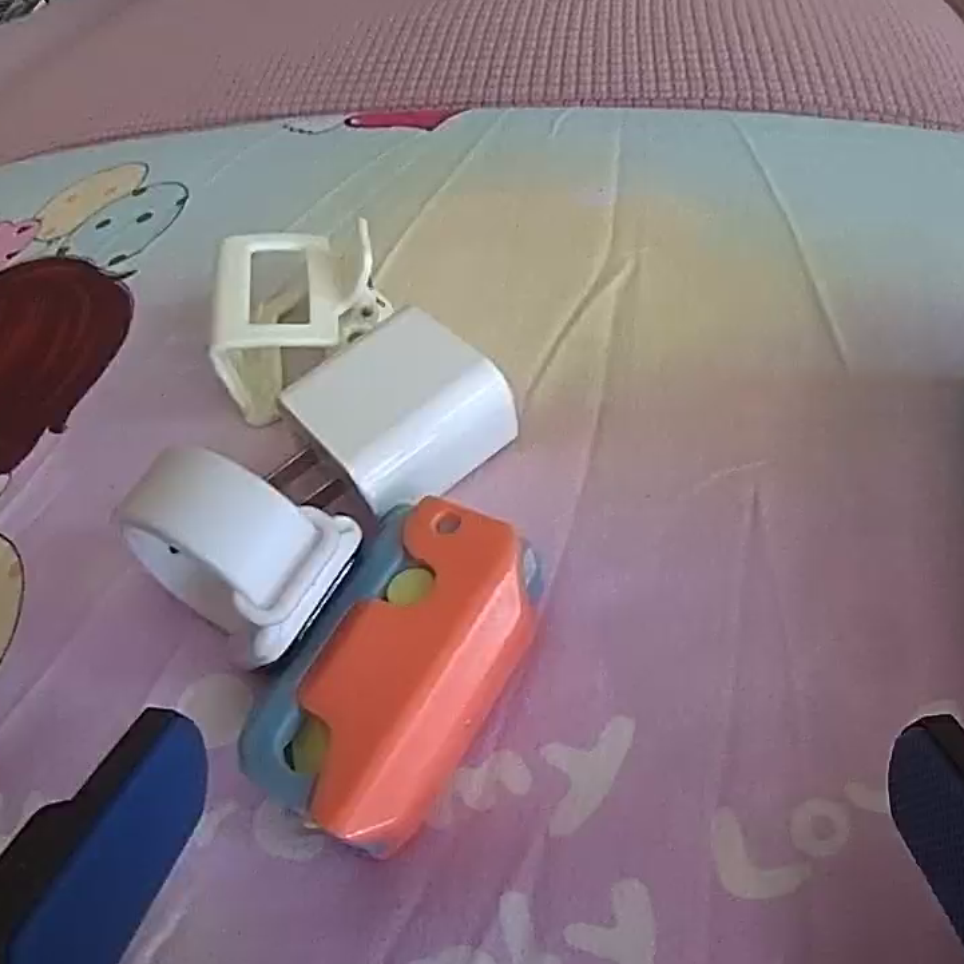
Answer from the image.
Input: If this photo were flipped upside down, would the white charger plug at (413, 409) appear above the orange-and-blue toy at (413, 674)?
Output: No
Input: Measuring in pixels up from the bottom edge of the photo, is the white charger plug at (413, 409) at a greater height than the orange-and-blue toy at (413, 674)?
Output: Yes
